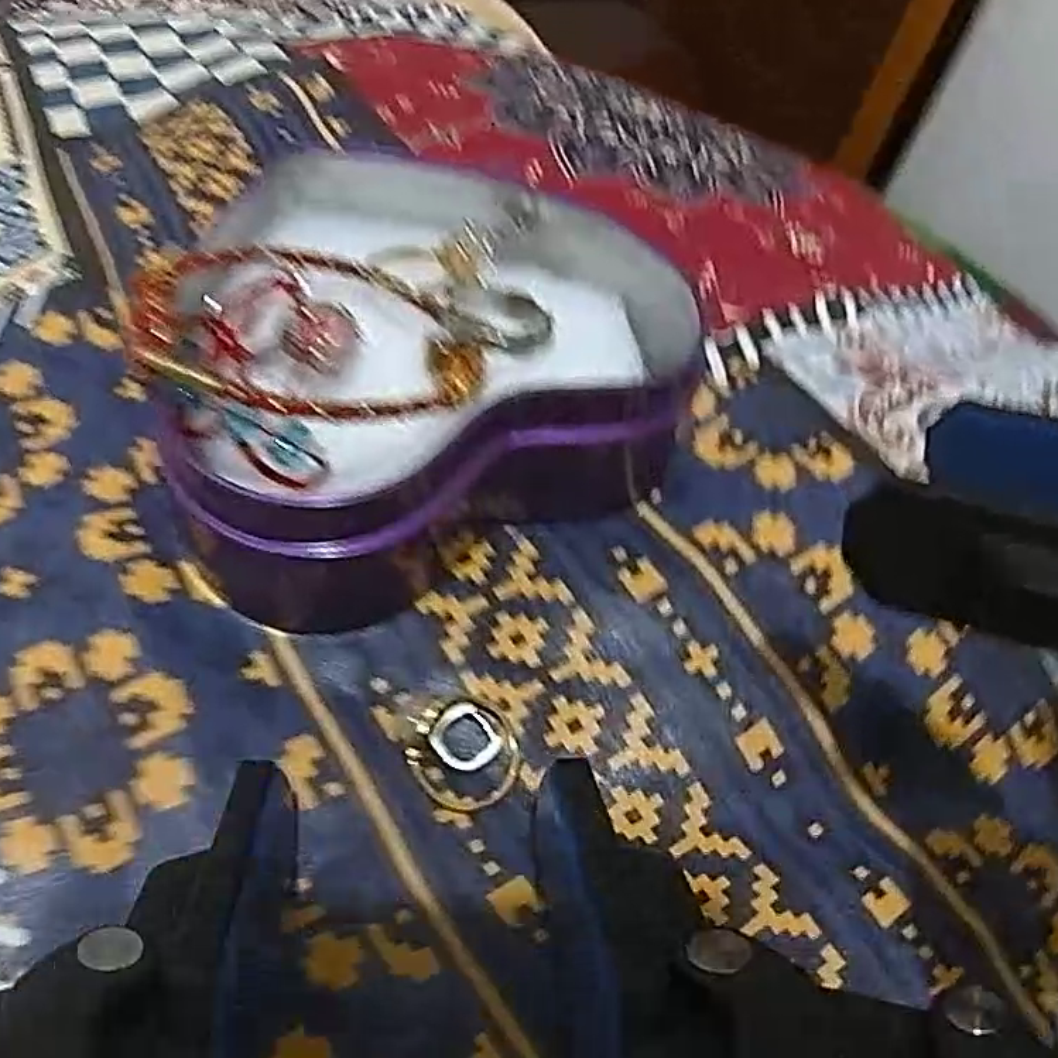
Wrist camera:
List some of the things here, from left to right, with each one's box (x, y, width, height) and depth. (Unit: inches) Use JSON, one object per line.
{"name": "red beaded bracelet", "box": [126, 246, 359, 175], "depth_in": 5.3}
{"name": "silver ring", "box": [425, 698, 82, 77], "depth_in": 5.5}
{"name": "silver ring", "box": [441, 285, 114, 71], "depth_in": 6.4}

